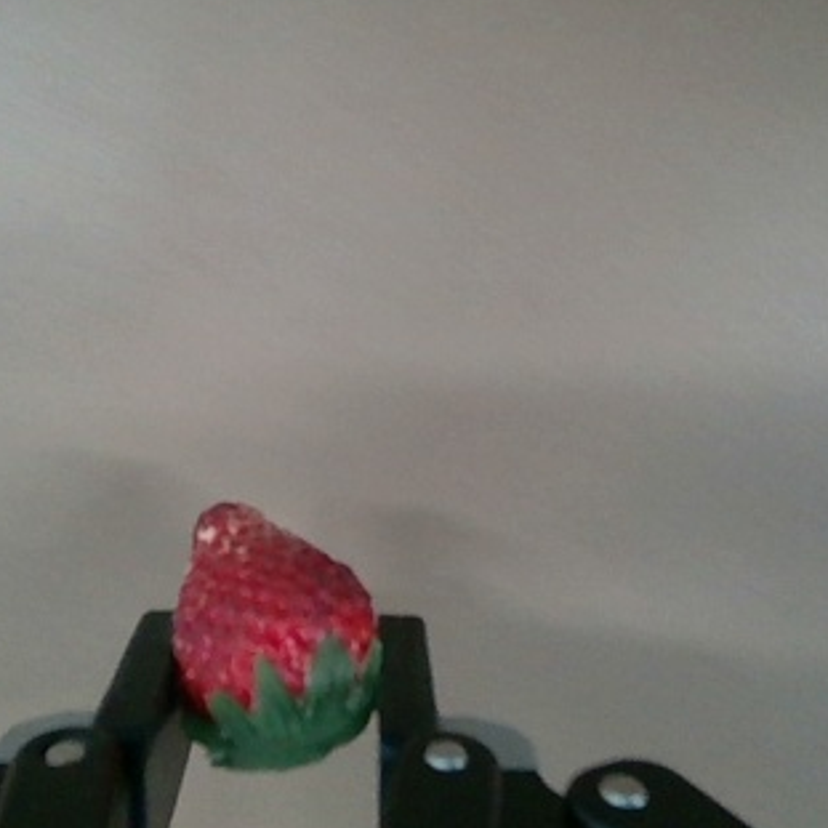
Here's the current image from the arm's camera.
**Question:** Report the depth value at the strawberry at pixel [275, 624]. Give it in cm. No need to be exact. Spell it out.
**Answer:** Fourteen centimetres

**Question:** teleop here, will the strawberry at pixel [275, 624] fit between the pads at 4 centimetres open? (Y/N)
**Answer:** Y

